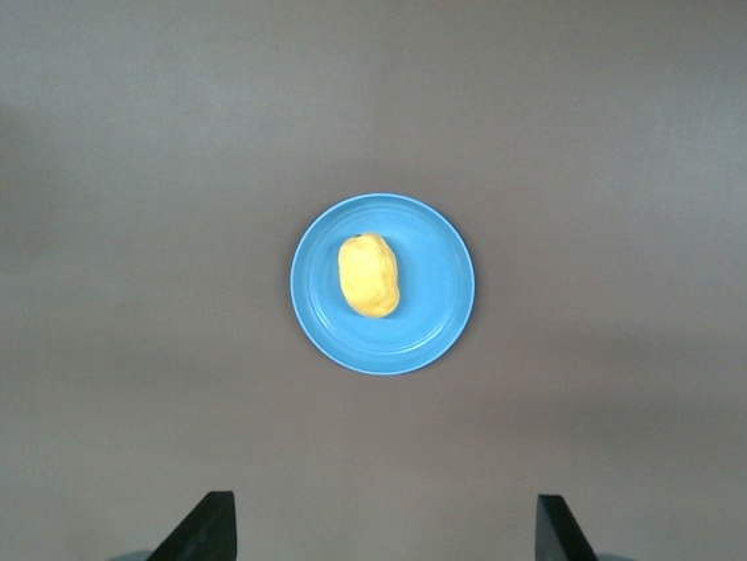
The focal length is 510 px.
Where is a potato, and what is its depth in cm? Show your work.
Position in the image: (366, 258)
Endpoints: (364, 233), (372, 316)
Apparent span = √((372 - 364)² + (316 - 233)²) = 83 px
Actual span ≈ 8.7 cm
Distance from the camera = focal length · actual span / apparent span = 510 · 8.7 / 83 = 53.5 cm
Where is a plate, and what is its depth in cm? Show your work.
Position in the image: (399, 343)
Endpoints: (291, 283), (473, 283)
Apparent span = 473 - 291 = 182 px
Actual span ≈ 19.9 cm
Distance from the camera = focal length · actual span / apparent span = 510 · 19.9 / 182 = 55.8 cm
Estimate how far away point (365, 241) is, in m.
0.524
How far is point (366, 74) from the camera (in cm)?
52.5
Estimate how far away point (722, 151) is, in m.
0.537
